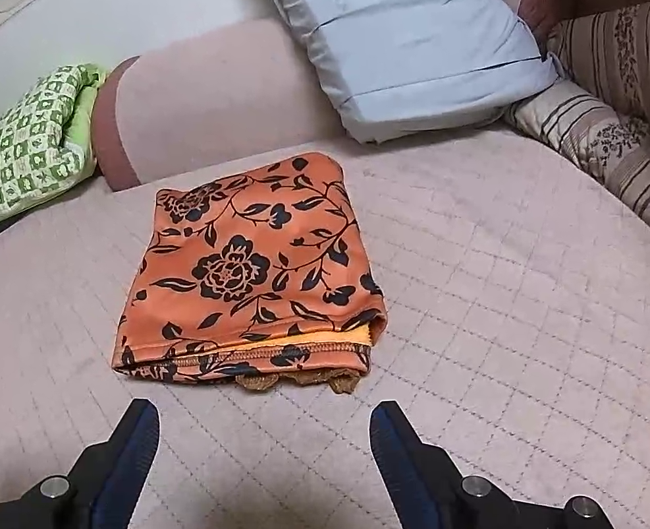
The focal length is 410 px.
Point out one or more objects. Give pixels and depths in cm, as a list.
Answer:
- folded orange floral garment (245, 278): 37.4 cm
- quilted pink cushion (515, 324): 32.3 cm

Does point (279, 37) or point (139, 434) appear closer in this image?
point (139, 434)

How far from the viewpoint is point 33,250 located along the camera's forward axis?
59.9 centimetres

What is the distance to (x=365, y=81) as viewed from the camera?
0.521 m

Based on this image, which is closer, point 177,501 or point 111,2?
point 177,501

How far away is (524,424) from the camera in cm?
25.4

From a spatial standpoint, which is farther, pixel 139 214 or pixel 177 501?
pixel 139 214

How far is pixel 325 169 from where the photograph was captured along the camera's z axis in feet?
1.422

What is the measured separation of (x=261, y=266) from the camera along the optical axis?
37.8 centimetres

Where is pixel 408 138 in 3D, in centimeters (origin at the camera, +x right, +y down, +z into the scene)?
(13.5, -19.6, 60.6)

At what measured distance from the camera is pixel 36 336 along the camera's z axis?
427 mm

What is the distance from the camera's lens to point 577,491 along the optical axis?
0.205 m

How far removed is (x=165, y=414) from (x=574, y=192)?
523 millimetres

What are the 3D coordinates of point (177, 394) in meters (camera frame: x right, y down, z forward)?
(-0.130, 0.117, 0.333)

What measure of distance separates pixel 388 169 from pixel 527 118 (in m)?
0.247

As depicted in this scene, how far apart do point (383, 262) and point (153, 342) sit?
0.238m

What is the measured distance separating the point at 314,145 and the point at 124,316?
43.7 centimetres

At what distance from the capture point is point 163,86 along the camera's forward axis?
0.668 meters
